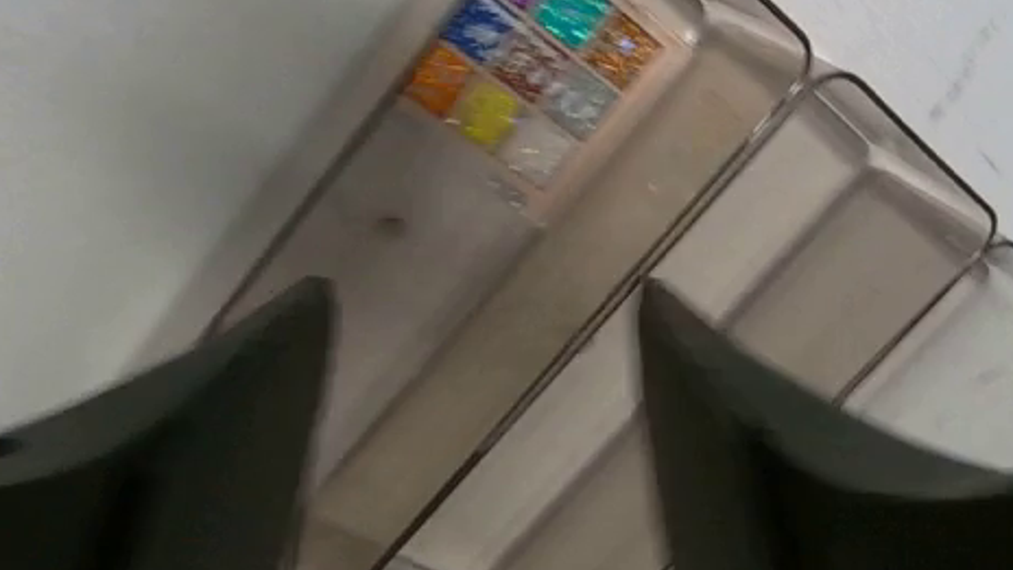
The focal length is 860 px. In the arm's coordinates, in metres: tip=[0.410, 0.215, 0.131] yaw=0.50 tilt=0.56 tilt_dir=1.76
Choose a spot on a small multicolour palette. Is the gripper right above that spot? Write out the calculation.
Small multicolour palette: at (529, 68)
Going straight down, the gripper lands at: (425, 128)
Offset right in the image ≈ 0.030 m
Offset up in the image ≈ 0.018 m
Image right, in the arm's axes = (cos(yaw), sin(yaw)) = (cos(0.50), sin(0.50)) = (0.878, 0.479)
Image up, in the arm's axes = (-sin(yaw), cos(yaw)) = (-0.479, 0.878)
Move = offset right × image right + offset up × image up = 0.030 × (0.878, 0.479) + 0.018 × (-0.479, 0.878) = (0.018, 0.030) m
Target = tip + move = (0.410, 0.215) + (0.018, 0.030) = (0.428, 0.245) m
Length of the move = √(0.018² + 0.030²) = 0.035 m
Lined up (within 0.02 m)? 0.035 ≥ 0.02, so no
